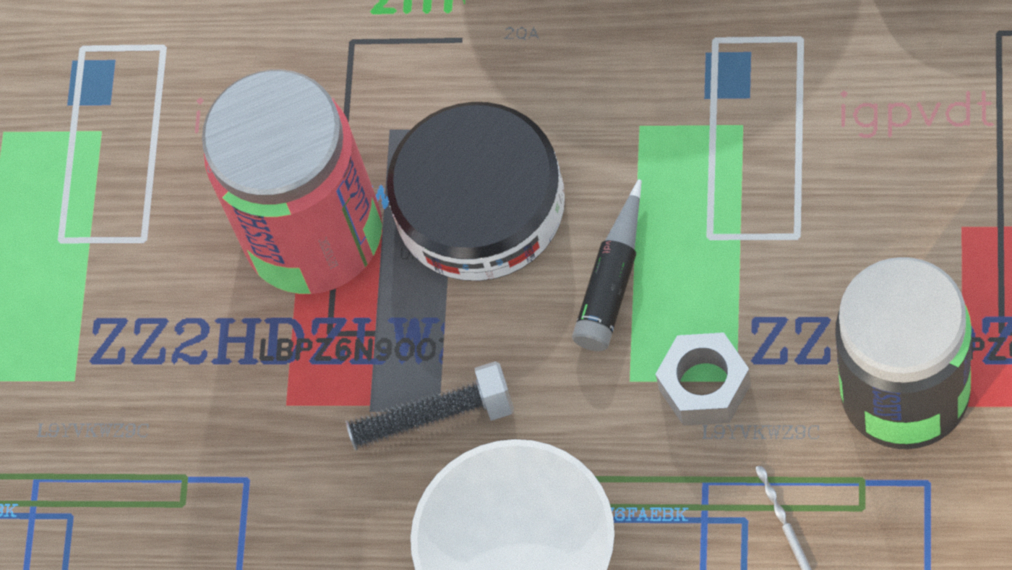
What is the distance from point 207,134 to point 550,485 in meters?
0.232

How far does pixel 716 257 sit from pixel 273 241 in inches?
8.59

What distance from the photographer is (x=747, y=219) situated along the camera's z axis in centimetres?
163.6

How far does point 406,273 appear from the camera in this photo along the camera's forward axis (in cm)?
164.7

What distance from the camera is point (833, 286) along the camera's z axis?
5.301 ft

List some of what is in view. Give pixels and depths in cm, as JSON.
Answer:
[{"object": "nut", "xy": [692, 356], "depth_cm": 159.7}]

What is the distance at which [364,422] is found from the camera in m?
1.601

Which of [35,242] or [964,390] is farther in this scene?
[35,242]

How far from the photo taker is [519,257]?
162.4 centimetres

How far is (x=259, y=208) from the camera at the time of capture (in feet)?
5.115

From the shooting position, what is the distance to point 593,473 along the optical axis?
1.593 m

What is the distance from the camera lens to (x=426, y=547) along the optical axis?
61.71 inches

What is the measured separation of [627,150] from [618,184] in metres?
0.019

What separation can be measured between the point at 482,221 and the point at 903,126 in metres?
0.216

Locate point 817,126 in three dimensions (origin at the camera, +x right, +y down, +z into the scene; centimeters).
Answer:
(15.5, -7.8, 165.1)

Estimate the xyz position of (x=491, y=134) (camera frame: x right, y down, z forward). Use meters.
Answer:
(-0.007, -0.074, 1.632)

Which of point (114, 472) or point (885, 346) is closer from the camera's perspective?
point (885, 346)
